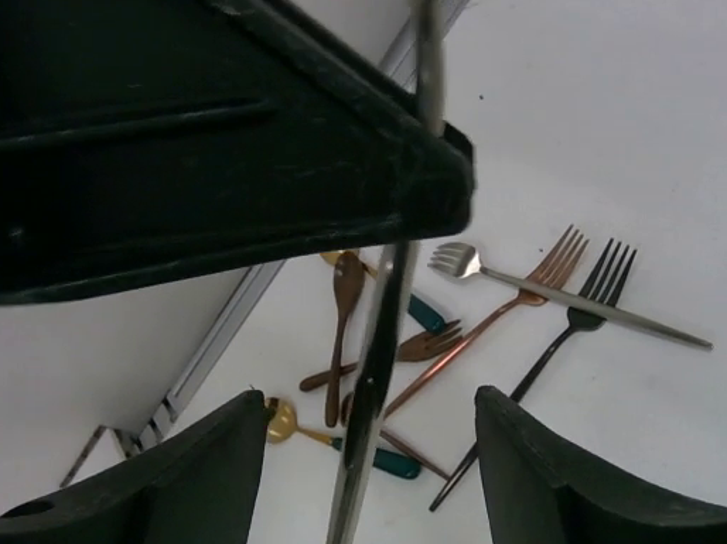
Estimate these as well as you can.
To move the copper spoon @ (348, 270) onto the spot of the gold fork @ (552, 273) by the shortest path, which way does it go in the image, left or right? -> right
If you guide a person sharing the camera's view toward the gold fork @ (552, 273) by clock directions, with 12 straight ahead, is it closer to 9 o'clock or 3 o'clock? -> 3 o'clock
